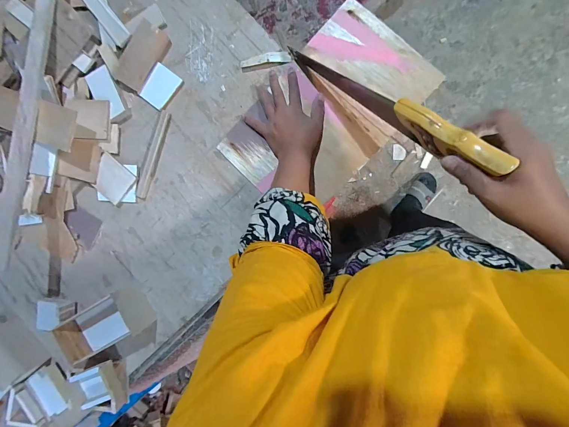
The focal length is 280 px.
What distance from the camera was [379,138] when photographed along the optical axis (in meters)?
0.489

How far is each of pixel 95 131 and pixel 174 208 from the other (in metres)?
0.210

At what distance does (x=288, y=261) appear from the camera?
11.77 inches

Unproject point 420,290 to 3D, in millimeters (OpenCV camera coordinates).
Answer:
(104, 59, 214)

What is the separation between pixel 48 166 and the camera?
0.552 meters

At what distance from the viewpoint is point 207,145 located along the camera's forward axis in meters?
0.546

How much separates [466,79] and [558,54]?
312 millimetres

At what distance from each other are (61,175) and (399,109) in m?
0.628

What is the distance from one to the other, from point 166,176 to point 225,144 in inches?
5.43

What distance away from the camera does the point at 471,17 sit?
1064 mm

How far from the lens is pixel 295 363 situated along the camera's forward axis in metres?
0.182

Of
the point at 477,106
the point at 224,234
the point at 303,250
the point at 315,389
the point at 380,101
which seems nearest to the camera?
the point at 315,389

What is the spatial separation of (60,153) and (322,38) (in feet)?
1.744

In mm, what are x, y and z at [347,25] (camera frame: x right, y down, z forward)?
(110, -329, 491)

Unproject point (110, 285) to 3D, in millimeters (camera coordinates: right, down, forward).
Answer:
(-364, 150, 586)

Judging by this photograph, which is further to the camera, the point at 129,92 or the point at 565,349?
the point at 129,92

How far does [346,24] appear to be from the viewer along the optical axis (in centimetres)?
49.1

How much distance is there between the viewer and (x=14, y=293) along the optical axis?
61.6cm

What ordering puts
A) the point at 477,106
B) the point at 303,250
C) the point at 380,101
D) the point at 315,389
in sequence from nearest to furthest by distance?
the point at 315,389 < the point at 303,250 < the point at 380,101 < the point at 477,106

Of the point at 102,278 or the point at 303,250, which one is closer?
the point at 303,250

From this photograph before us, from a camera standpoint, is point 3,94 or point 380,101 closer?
point 380,101

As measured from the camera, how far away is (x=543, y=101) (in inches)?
40.63

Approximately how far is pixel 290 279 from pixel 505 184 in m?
0.225
